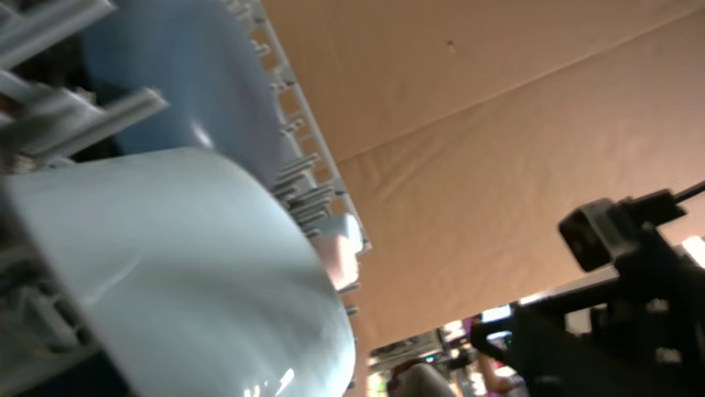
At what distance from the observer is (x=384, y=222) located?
731mm

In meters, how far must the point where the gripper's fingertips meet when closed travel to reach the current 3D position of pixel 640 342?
0.160

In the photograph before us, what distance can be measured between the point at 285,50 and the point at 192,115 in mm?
494

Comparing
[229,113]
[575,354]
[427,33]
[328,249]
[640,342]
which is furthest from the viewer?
[427,33]

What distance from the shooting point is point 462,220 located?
722 mm

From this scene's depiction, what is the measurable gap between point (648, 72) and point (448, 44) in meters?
0.364

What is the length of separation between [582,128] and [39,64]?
0.764m

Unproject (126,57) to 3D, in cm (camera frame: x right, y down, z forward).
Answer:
(-13.0, -8.0, 20.1)

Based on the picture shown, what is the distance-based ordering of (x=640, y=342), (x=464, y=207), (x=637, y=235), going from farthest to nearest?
(x=464, y=207)
(x=637, y=235)
(x=640, y=342)

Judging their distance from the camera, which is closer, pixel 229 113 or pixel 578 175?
pixel 229 113

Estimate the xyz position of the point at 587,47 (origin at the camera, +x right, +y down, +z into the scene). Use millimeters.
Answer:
(420, -273, 639)

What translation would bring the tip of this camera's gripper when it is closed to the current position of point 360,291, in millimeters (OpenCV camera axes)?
(13, 164, 669)

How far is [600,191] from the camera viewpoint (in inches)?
26.88

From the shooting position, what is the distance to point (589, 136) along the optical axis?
2.182 feet

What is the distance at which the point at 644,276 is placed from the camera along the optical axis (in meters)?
0.174

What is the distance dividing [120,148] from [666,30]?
2.799 ft

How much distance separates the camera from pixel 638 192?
2.212ft

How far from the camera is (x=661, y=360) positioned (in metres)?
0.162

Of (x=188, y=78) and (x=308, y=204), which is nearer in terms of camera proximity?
(x=188, y=78)

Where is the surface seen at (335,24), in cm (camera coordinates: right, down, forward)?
(-3.6, -31.8, 65.2)

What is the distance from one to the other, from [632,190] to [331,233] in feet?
2.001

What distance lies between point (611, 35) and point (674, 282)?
2.127ft

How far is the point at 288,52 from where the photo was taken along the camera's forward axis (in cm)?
66.5

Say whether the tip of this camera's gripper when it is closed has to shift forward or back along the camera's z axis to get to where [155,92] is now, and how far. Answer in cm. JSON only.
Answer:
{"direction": "forward", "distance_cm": 10.7}

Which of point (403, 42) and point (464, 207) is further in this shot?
point (464, 207)

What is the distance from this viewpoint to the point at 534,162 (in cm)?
68.4

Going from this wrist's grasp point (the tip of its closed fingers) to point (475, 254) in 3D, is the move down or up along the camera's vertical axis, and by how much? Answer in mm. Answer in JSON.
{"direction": "down", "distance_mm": 80}
